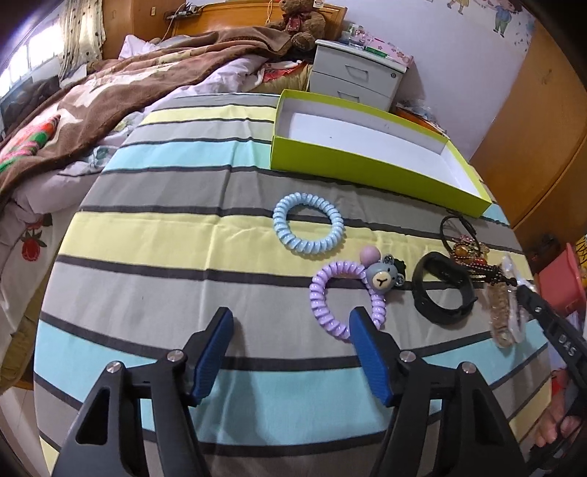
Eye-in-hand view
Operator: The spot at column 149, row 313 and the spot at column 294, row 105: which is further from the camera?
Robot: The spot at column 294, row 105.
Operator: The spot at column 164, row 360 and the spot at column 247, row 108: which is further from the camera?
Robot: The spot at column 247, row 108.
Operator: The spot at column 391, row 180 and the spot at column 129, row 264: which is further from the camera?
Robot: The spot at column 391, row 180.
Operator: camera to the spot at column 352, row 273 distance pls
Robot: ~5.7 inches.
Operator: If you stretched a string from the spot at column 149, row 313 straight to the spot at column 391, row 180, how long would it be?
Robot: ~8.8 inches.
